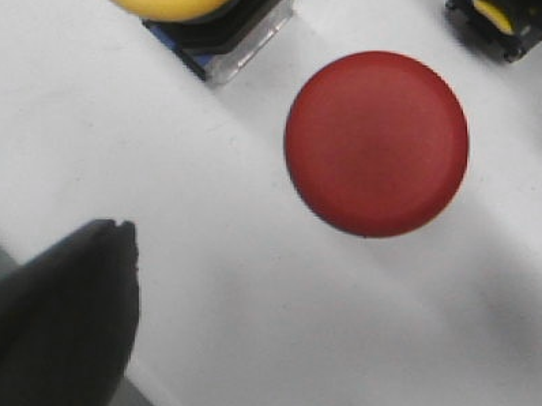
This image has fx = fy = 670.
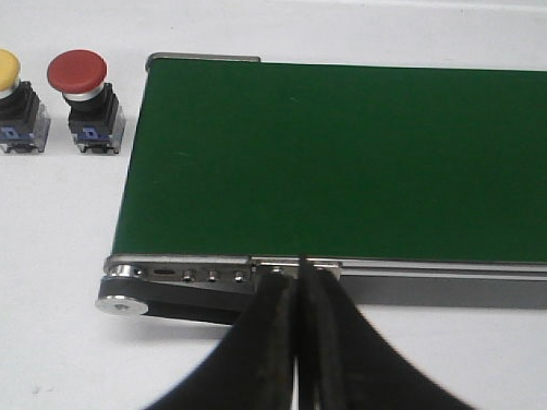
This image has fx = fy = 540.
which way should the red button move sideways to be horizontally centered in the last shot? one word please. Right
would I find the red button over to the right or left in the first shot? Right
